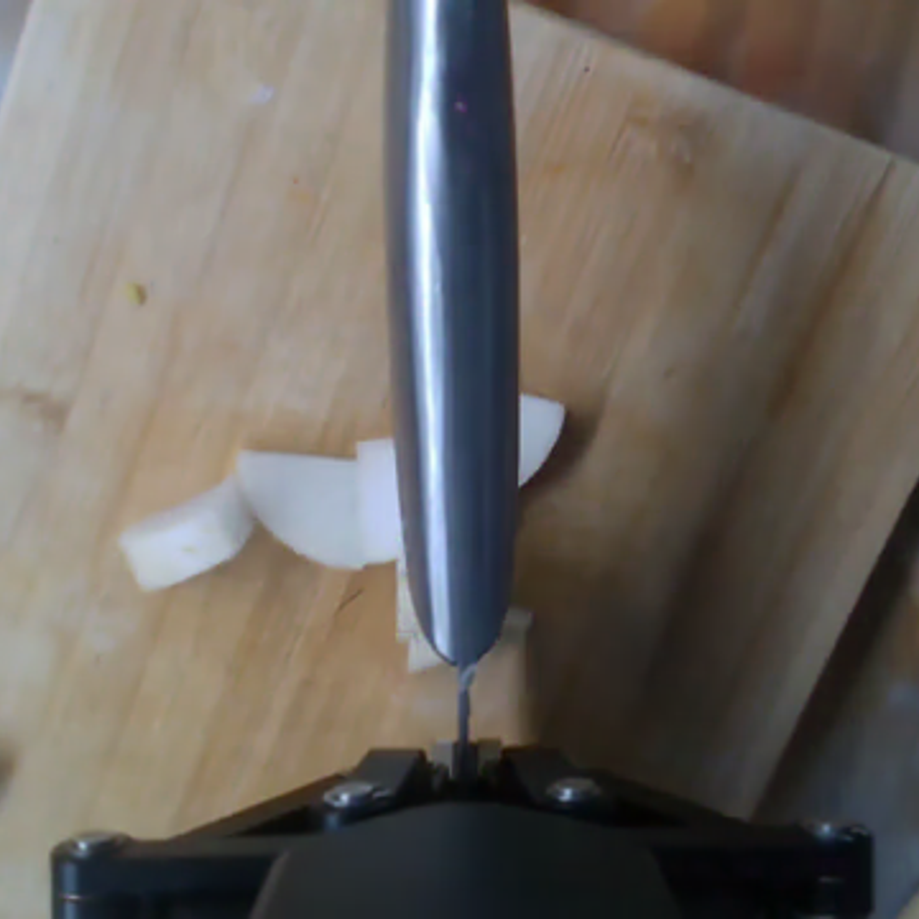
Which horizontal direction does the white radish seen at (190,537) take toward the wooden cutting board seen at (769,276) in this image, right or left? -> right
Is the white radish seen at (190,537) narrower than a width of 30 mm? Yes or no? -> yes
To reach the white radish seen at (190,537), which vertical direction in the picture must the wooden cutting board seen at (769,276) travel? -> down
